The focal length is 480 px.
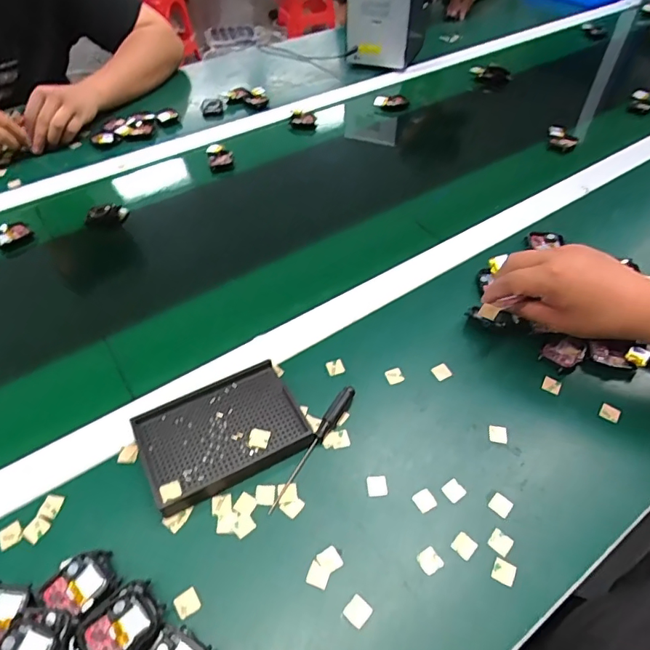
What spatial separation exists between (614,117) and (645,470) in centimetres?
70.0

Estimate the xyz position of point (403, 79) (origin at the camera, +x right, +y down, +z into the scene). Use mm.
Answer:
(160, -499, 969)

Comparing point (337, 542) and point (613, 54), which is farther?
point (613, 54)

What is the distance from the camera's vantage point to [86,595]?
13.09 inches

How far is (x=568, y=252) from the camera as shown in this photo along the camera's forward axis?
421 millimetres

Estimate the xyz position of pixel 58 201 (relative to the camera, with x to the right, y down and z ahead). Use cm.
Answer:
(-38.6, -17.9, 69.0)

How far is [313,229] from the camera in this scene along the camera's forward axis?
107.4cm

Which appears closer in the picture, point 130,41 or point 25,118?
point 25,118

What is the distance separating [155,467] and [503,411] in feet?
1.030

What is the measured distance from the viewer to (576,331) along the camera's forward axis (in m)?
0.425

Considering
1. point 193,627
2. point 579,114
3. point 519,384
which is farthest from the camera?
point 579,114

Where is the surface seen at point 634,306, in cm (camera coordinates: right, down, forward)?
(25.4, -1.5, 39.1)

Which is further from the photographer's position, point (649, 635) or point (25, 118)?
point (25, 118)

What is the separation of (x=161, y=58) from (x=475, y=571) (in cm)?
96.6

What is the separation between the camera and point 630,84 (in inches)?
90.22

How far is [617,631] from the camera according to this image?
0.317 metres

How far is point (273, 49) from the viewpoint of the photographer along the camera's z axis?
3.542 ft

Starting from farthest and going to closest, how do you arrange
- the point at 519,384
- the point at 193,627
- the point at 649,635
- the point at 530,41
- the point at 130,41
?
the point at 530,41 → the point at 130,41 → the point at 519,384 → the point at 193,627 → the point at 649,635

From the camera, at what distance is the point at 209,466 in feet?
1.304

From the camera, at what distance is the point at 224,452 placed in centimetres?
40.5

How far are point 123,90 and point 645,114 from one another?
3.056ft

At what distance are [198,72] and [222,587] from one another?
101.9 centimetres

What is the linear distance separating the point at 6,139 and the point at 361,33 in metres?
0.693
